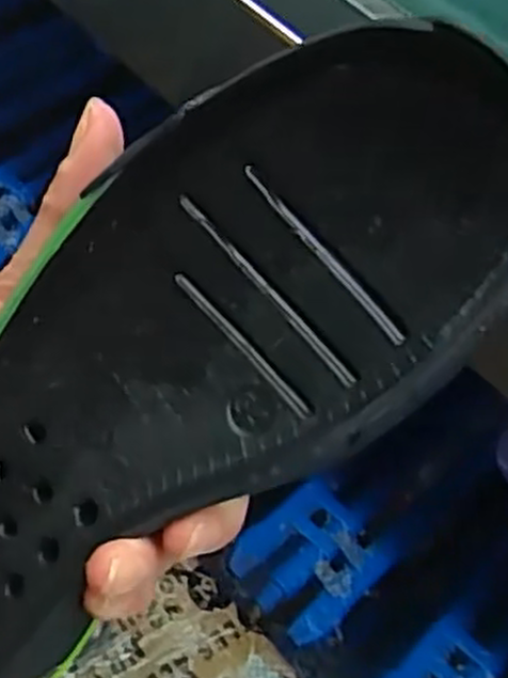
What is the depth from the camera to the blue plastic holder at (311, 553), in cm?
66.0
